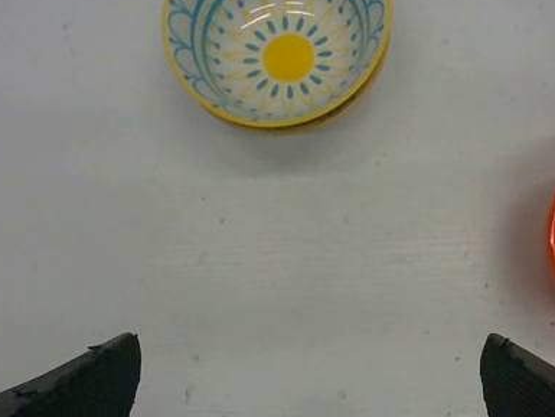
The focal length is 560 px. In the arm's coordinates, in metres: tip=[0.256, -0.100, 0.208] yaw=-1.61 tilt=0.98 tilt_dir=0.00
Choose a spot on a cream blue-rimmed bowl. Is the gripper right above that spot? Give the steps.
Cream blue-rimmed bowl: at (276, 18)
Where the gripper would land: (333, 367)
Offset right in the image: about -0.034 m
Offset up in the image: about 0.210 m
Image right, in the arm's axes = (cos(yaw), sin(yaw)) = (cos(-1.61), sin(-1.61)) = (-0.039, -0.999)
Image up, in the arm's axes = (-sin(yaw), cos(yaw)) = (0.999, -0.039)
Move = offset right * image right + offset up * image up = -0.034 * (-0.039, -0.999) + 0.210 * (0.999, -0.039) = (0.211, 0.026) m
Goal = tip + move = (0.256, -0.100) + (0.211, 0.026) = (0.467, -0.074) m
Length of the move = sqrt(0.211^2 + 0.026^2) = 0.213 m
Lined up (within 0.02 m)? 0.213 >= 0.02, so no
